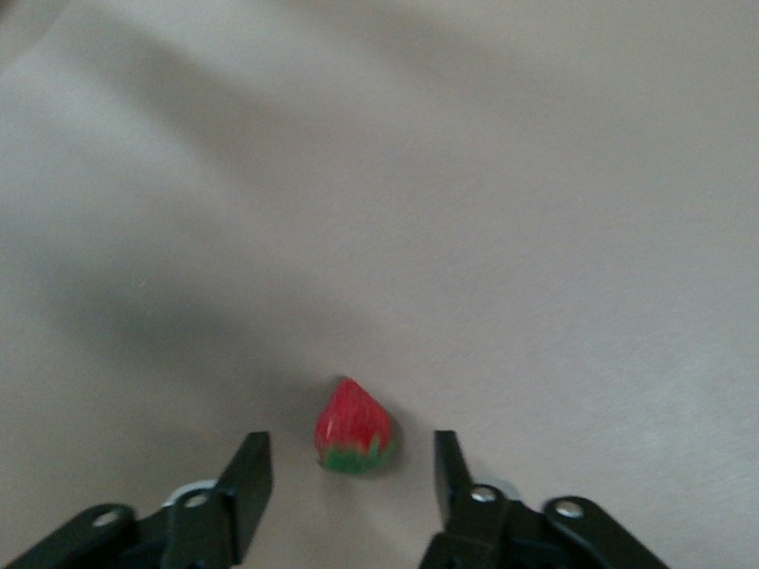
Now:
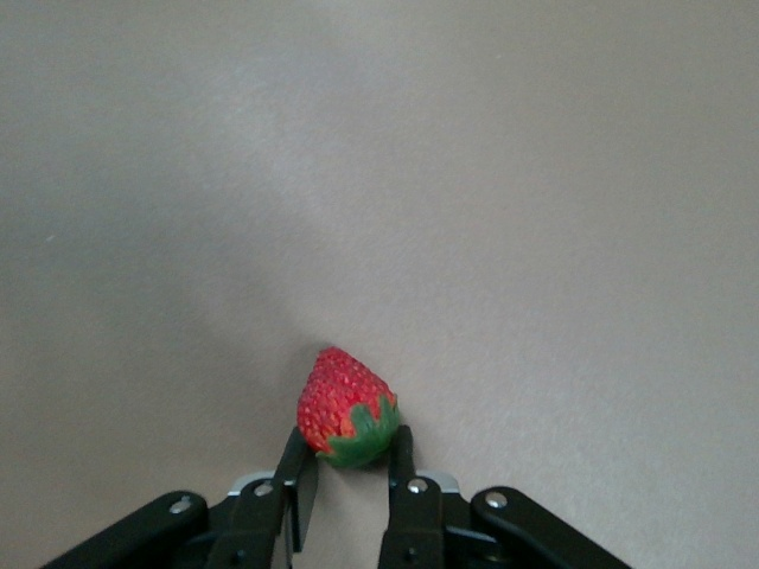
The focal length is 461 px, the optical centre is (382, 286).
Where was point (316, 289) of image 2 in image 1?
[332, 259]
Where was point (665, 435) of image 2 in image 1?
[645, 283]
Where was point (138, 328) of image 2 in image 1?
[215, 328]
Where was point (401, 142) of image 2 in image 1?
[363, 132]
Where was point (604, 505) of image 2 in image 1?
[610, 353]
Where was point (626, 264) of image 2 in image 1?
[568, 161]
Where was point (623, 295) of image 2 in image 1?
[573, 185]
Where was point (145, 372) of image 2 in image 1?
[229, 357]
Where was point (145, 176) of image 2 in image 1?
[189, 220]
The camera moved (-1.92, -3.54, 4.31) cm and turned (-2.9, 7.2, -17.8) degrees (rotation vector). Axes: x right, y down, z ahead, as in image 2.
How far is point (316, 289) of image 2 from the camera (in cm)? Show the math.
In image 1: (332, 259)
Lens distortion: small
With the camera's turn undone = (332, 259) rotated by (2.9, -7.2, 17.8) degrees = (287, 212)
Disparity in y = 212 − 289 = -77 px
Pixels from centre = 212 − 286 = -74 px
Depth = (focal length × move down − pixels from centre × move ahead) / disparity = (461 × (-3.54) − (-74) × 4.31) / (-77) = (-1631.94 − (-318.94)) / (-77) = -1313 / (-77) = 17.1 cm
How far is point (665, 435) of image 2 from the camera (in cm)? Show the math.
In image 1: (645, 283)
Lens distortion: small
With the camera's turn undone = (645, 283) rotated by (2.9, -7.2, 17.8) degrees = (566, 328)
Disparity in y = 328 − 435 = -107 px
Pixels from centre = 328 − 286 = 42 px
Depth = (focal length × move down − pixels from centre × move ahead) / disparity = (461 × (-3.54) − 42 × 4.31) / (-107) = (-1631.94 − 181.02) / (-107) = -1812.96 / (-107) = 16.9 cm
